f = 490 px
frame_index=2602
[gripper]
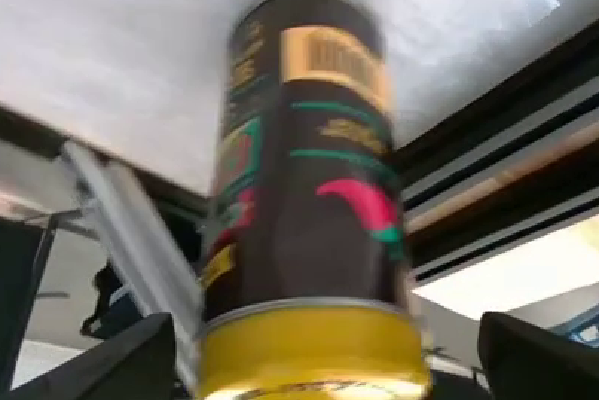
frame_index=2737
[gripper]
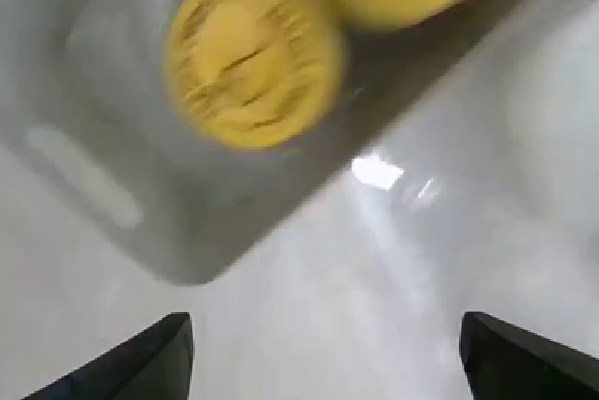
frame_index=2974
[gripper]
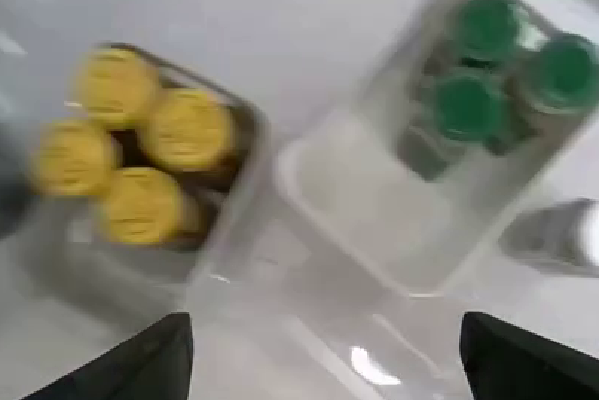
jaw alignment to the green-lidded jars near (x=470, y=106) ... Right by 9 cm and up by 4 cm.
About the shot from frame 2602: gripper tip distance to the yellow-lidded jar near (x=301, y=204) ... 3 cm.
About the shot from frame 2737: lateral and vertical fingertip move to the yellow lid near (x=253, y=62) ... Left by 2 cm and up by 6 cm.
